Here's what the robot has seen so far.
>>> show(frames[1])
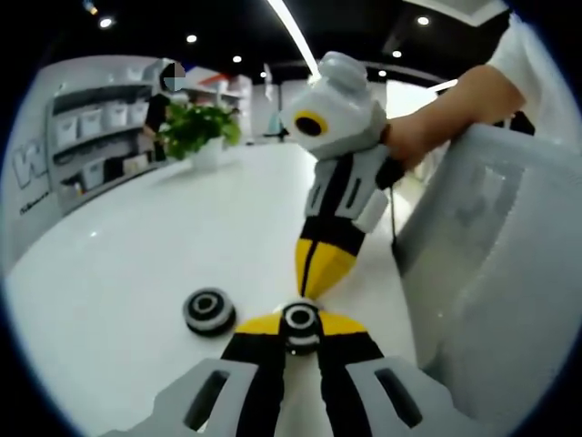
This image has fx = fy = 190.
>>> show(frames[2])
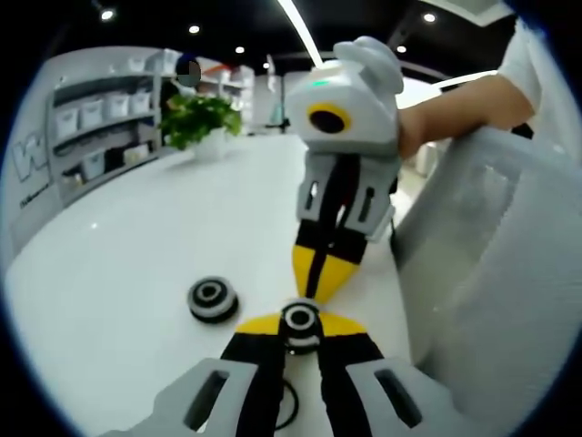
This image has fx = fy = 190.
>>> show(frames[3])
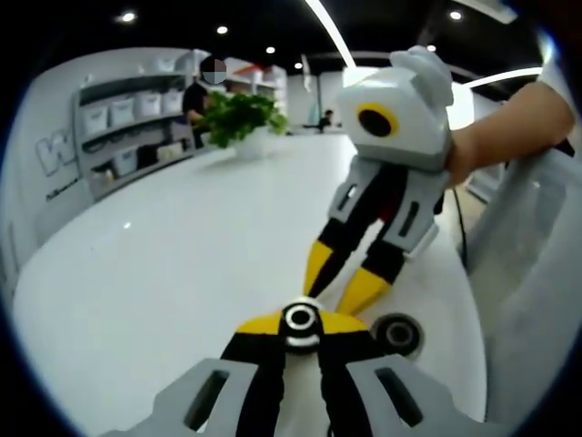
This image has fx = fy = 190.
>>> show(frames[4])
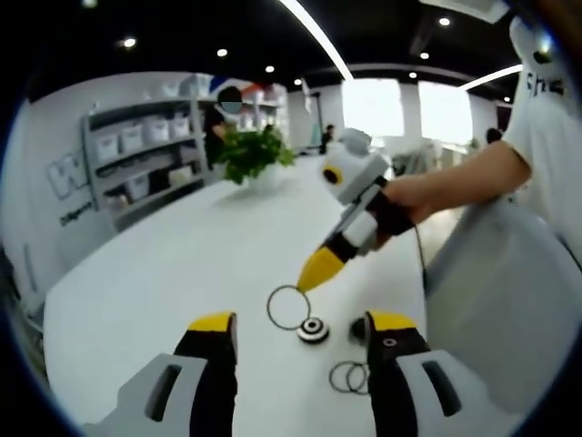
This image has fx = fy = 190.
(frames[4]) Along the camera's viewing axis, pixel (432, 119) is 341.3 cm out.
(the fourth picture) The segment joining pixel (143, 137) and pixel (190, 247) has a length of 192.3 cm.
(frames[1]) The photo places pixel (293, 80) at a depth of 416.9 cm.
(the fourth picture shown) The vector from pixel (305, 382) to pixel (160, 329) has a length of 26.0 cm.
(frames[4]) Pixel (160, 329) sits 24.3 cm from the camera.
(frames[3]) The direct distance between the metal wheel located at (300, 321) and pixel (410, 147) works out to 13.4 cm.
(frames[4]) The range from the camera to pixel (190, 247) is 49.7 cm.
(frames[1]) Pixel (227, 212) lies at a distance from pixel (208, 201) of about 9.3 cm.
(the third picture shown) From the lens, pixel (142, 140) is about 168.0 cm away.
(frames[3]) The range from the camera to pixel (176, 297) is 15.8 cm.
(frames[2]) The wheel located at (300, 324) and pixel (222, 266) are 11.2 cm apart.
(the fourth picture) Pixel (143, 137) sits 143.7 cm from the camera.
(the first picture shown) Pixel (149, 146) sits 199.1 cm from the camera.
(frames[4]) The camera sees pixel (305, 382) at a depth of 17.3 cm.
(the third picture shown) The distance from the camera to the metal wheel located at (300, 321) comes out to 12.1 cm.
